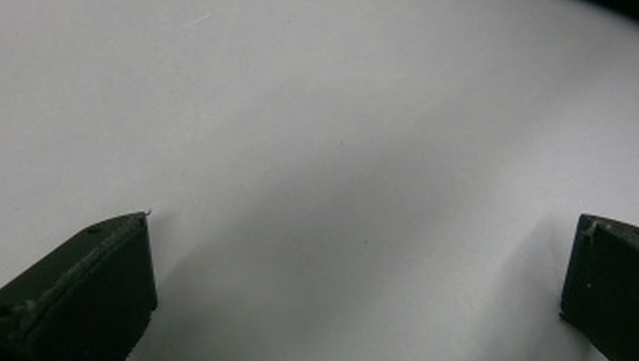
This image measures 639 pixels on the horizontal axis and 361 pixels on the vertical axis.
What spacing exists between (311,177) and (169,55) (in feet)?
0.210

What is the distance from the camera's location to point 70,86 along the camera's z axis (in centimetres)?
13.2

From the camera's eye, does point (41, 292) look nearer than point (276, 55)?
Yes

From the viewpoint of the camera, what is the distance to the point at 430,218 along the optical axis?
0.363 feet

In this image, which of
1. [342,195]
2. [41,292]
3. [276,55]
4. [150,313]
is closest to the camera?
[41,292]

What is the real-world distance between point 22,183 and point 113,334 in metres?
0.071

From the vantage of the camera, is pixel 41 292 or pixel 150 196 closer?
pixel 41 292

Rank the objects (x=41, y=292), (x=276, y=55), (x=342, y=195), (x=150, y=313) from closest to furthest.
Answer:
1. (x=41, y=292)
2. (x=150, y=313)
3. (x=342, y=195)
4. (x=276, y=55)

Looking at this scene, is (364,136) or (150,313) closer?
(150,313)

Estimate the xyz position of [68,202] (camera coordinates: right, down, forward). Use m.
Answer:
(-0.068, 0.006, 0.114)

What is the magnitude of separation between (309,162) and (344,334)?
4.7 cm

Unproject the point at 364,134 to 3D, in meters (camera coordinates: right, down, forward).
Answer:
(0.013, -0.013, 0.123)

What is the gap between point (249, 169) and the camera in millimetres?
118

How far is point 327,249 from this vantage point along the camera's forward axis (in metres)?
0.107

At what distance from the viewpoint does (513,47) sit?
13.7 centimetres

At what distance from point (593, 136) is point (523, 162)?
24 mm

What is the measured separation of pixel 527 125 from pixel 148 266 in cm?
10.8

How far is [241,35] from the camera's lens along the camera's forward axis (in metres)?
0.140

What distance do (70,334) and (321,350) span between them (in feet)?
0.180

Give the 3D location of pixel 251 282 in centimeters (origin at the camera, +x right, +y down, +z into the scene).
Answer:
(-1.7, 2.5, 10.3)

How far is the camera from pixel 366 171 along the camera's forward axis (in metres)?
0.117

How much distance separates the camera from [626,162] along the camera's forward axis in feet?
0.386

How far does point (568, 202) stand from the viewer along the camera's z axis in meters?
0.112
